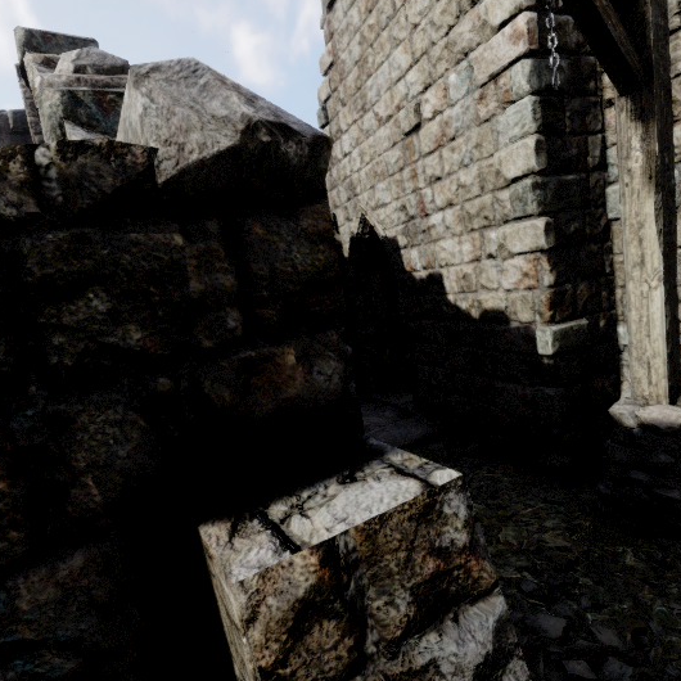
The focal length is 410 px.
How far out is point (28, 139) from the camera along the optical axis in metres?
8.43

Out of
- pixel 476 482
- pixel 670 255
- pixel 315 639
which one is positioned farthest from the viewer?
pixel 476 482

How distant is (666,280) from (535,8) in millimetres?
3155

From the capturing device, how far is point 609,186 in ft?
17.0

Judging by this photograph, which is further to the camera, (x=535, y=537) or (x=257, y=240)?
(x=535, y=537)

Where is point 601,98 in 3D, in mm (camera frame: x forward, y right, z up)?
(5064, 3005, 2791)

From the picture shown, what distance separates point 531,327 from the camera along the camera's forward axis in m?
5.19

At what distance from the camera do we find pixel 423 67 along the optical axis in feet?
19.7

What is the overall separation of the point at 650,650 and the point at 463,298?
4.42 m

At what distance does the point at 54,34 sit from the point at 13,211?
18.8 ft

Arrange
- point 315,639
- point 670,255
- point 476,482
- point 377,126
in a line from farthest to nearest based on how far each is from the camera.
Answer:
1. point 377,126
2. point 476,482
3. point 670,255
4. point 315,639

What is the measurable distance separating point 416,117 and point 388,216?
1712mm

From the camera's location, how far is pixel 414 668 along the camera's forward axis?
1.13 metres

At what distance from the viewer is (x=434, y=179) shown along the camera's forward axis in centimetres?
625

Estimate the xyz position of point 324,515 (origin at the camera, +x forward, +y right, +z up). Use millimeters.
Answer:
(1217, -51, -529)

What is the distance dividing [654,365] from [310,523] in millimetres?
3926

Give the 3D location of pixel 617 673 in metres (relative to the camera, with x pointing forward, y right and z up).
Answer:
(2.45, 1.61, -1.95)

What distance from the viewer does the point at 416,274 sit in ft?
23.5

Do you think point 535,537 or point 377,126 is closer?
point 535,537

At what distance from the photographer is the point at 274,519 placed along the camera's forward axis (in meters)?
1.24

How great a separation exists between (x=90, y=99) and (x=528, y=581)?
4.47m

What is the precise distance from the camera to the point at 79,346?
46.3 inches

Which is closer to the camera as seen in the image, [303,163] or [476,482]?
[303,163]
